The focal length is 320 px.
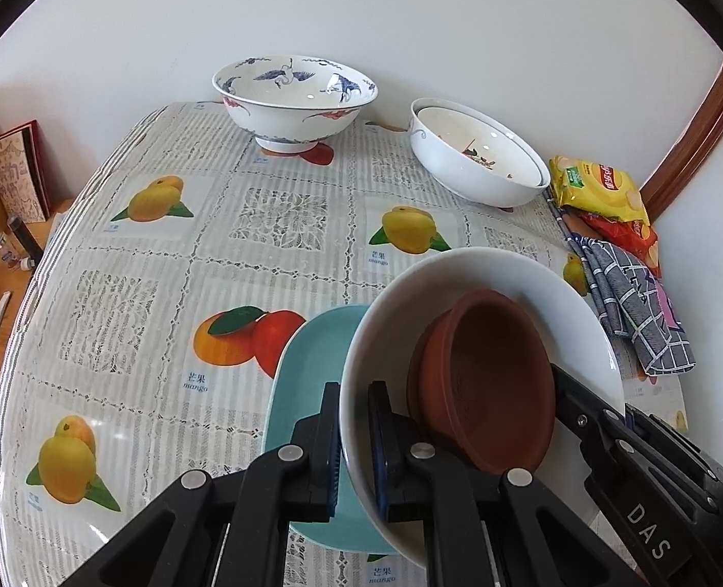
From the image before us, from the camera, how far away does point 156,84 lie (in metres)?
0.322

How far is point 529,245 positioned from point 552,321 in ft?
0.811

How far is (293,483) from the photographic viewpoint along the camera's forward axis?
68 millimetres

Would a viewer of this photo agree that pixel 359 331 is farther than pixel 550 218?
No

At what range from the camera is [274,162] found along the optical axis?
0.312 metres

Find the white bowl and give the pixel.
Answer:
[461,284]

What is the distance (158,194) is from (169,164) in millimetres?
53

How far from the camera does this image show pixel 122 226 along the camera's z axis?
0.731 ft

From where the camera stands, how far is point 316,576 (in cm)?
12.9

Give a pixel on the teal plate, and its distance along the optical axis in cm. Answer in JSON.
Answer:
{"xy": [308, 365], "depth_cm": 18.0}

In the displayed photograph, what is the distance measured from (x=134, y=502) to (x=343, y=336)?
0.585 feet

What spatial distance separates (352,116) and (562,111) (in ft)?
1.292

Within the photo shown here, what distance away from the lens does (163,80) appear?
12.64 inches

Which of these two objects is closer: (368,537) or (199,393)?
(368,537)

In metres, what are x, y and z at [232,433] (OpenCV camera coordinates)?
(-0.080, 0.086, 0.169)

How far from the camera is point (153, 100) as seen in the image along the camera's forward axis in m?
0.343

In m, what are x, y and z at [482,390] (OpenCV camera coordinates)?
(0.049, 0.039, 0.117)

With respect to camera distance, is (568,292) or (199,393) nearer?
(568,292)

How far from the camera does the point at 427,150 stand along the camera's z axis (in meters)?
0.312
